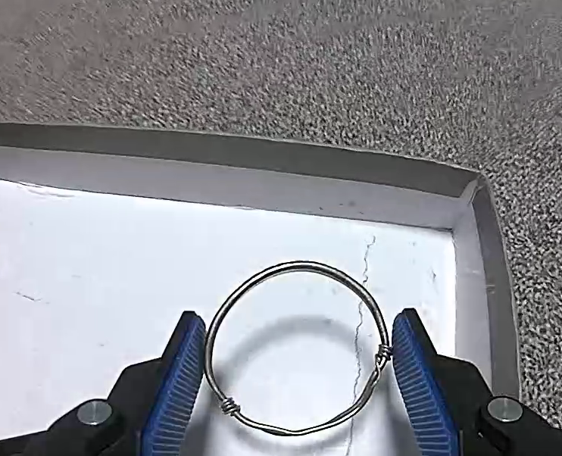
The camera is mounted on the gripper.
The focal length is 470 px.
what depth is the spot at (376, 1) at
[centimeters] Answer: Around 27.4 cm
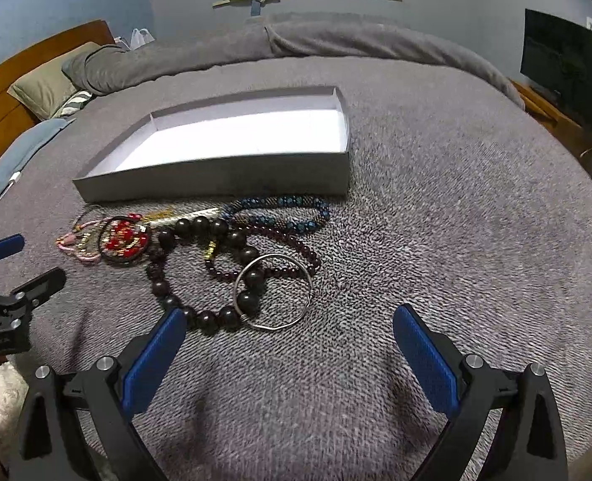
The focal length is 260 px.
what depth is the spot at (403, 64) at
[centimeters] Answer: Around 52.9 cm
